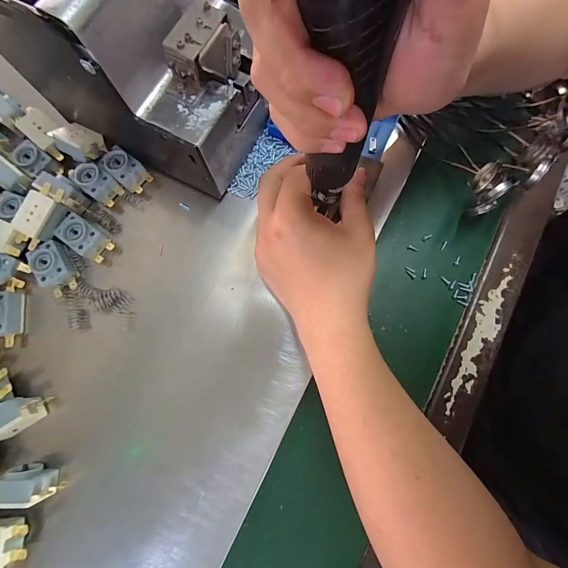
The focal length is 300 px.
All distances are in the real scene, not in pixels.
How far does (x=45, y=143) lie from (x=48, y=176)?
0.135 feet

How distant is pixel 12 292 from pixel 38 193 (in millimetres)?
91

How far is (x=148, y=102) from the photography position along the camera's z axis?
22.0cm

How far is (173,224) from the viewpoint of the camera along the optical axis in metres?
0.311

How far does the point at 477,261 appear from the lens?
28.9 centimetres

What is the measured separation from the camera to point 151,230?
306mm

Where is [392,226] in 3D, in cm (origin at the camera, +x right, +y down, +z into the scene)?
(10.7, -5.7, 29.9)

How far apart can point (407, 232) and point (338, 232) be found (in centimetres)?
12.1

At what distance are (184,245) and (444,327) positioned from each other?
269 mm

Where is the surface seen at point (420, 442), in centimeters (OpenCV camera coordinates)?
(9.1, 10.6, 20.2)

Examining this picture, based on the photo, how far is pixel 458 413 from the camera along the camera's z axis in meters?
0.259

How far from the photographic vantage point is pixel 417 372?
27.0 cm

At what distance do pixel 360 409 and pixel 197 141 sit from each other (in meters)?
0.212

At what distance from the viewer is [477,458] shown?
262 mm

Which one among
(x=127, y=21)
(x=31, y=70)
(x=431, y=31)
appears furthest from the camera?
(x=31, y=70)

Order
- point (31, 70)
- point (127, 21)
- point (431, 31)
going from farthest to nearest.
1. point (31, 70)
2. point (127, 21)
3. point (431, 31)

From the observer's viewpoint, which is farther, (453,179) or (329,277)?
(453,179)

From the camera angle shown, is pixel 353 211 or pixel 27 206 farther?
pixel 27 206

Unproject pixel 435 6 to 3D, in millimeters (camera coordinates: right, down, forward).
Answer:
(47, -87, 94)

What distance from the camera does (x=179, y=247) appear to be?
1.048 feet

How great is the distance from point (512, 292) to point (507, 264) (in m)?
0.027

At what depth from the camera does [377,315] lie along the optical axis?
28.1cm

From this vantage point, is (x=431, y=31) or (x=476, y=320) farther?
(x=476, y=320)
